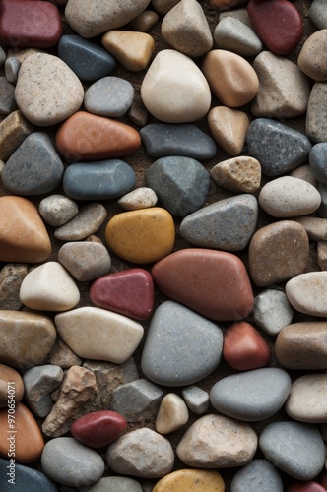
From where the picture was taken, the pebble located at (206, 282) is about 84.6 centimetres away.
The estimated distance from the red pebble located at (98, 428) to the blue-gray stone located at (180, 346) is 8.6 centimetres.
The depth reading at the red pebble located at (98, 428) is 82.9 centimetres.
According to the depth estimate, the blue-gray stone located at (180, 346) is 84.4 centimetres from the camera.
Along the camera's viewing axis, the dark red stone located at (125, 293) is 84.7 centimetres out.
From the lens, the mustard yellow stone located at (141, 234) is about 84.9 centimetres away.
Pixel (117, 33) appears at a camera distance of 86.8 centimetres.
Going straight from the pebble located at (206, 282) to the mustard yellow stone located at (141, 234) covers 6.1 centimetres.
